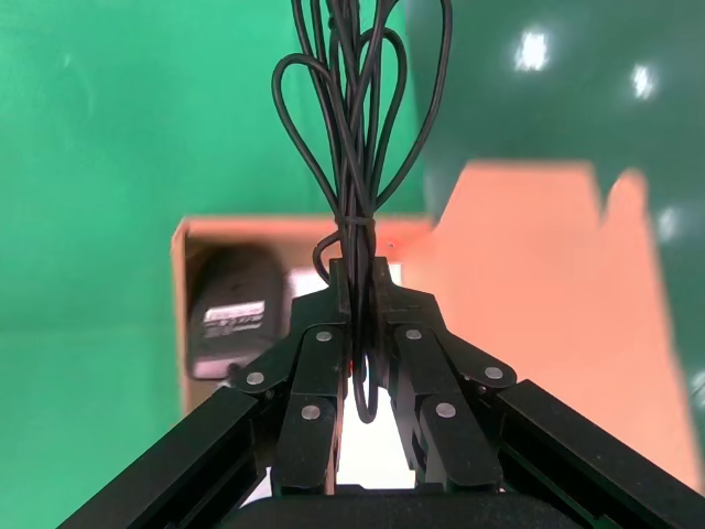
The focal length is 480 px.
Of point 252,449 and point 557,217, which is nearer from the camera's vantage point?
point 252,449

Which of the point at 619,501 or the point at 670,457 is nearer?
the point at 619,501

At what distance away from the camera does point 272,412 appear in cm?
9.8

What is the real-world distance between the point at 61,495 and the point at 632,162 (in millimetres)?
669

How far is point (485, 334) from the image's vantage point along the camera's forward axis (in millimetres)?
349

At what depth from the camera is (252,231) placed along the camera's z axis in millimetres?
325

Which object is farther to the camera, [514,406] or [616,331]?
[616,331]

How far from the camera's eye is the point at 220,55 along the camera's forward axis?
1.200 ft

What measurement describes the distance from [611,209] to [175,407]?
385mm

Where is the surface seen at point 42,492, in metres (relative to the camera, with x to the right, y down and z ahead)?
(-0.172, 0.126, 0.254)

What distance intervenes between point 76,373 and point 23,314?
4.5 cm

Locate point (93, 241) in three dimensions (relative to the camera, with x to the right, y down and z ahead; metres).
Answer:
(-0.163, -0.014, 0.293)

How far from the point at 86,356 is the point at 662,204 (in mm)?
643

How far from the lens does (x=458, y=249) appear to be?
0.350m

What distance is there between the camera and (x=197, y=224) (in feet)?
0.996

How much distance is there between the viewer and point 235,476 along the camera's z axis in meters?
0.090

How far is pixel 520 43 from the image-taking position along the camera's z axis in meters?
0.570
